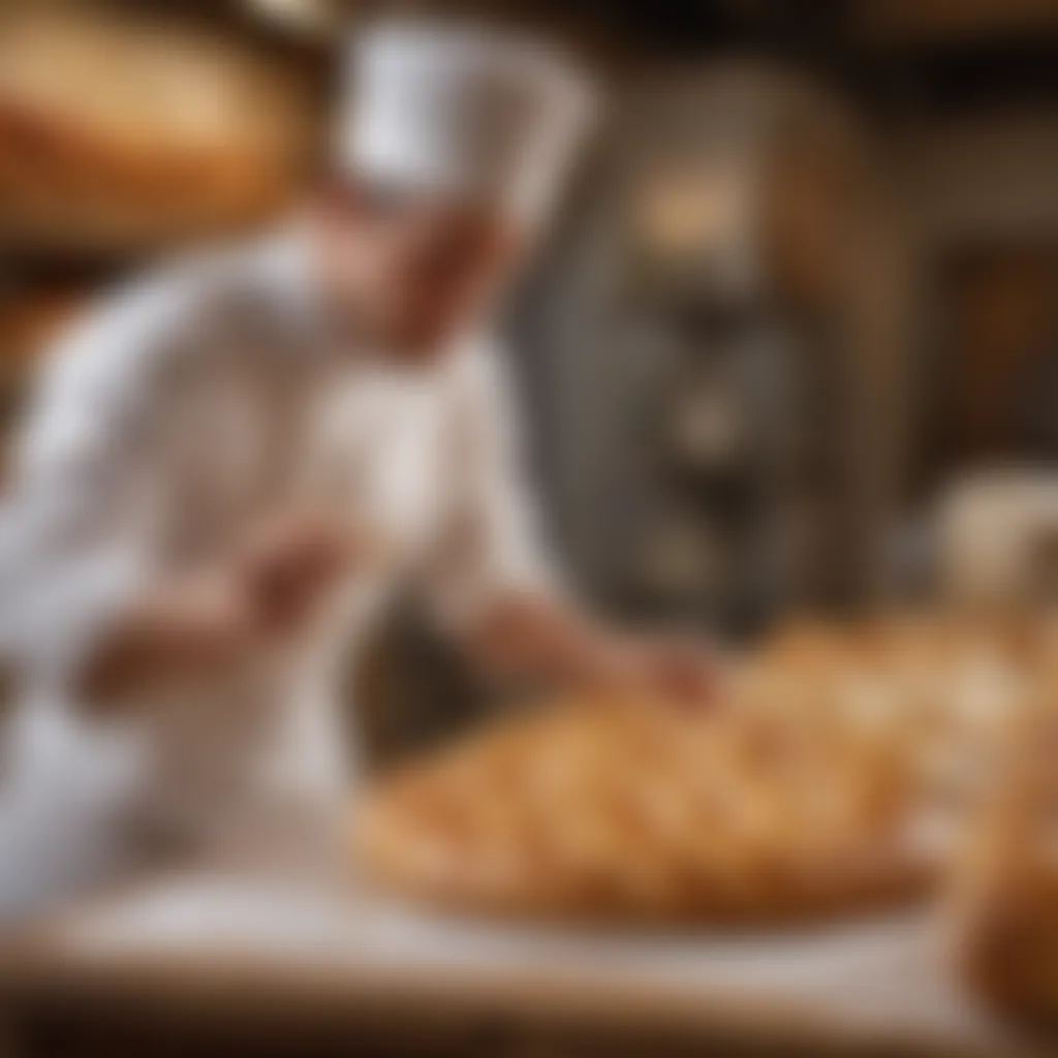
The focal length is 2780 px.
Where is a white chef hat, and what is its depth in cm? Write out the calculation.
Pixel: (463, 115)
Edges: (346, 93), (581, 135)
Size in pixels = sqrt((581 - 346)^2 + (135 - 93)^2) = 239 px
True size ≈ 25.0 cm
Depth = focal length * true size / size in pixels = 2780 * 25.0 / 239 = 290.8 cm
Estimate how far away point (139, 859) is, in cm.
290.5
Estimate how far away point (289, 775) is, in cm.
295.4
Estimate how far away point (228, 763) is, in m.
2.961
